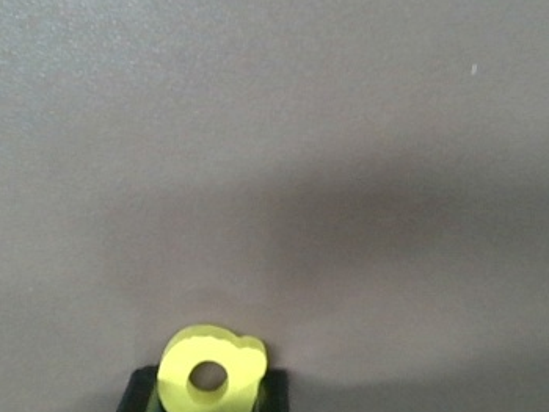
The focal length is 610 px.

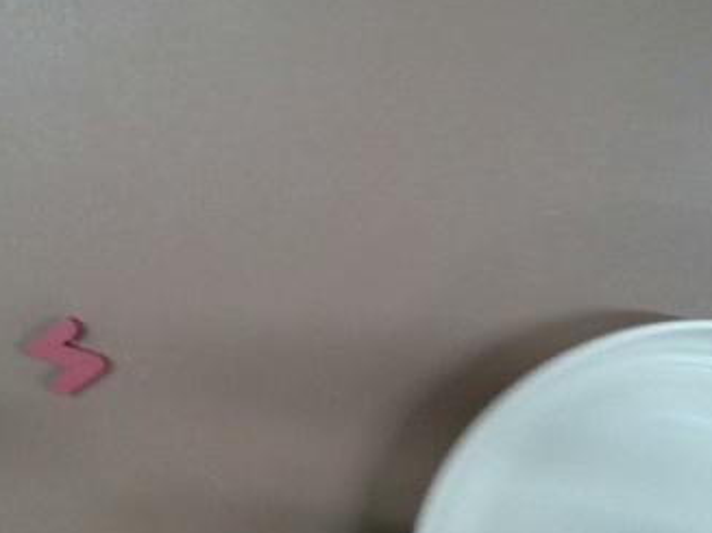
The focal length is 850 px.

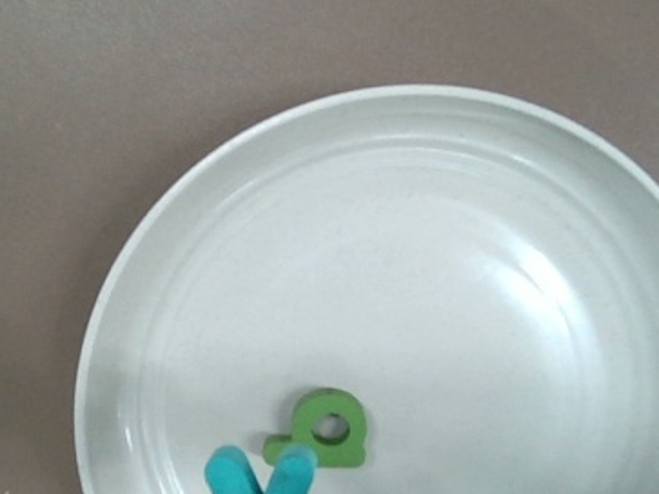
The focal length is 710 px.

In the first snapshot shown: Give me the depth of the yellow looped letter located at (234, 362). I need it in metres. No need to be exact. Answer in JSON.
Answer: {"value_m": 0.15}
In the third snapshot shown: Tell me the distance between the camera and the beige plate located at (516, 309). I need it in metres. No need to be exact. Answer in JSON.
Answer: {"value_m": 0.23}
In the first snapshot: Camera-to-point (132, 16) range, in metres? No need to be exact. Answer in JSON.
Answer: {"value_m": 0.14}
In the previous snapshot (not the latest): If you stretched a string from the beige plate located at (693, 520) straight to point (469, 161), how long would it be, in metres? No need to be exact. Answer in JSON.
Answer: {"value_m": 0.16}
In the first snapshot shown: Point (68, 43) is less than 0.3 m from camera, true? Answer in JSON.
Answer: {"value": true}
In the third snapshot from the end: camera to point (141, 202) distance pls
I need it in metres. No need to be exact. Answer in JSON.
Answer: {"value_m": 0.15}
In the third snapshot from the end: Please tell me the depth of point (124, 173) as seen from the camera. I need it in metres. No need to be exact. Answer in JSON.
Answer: {"value_m": 0.15}
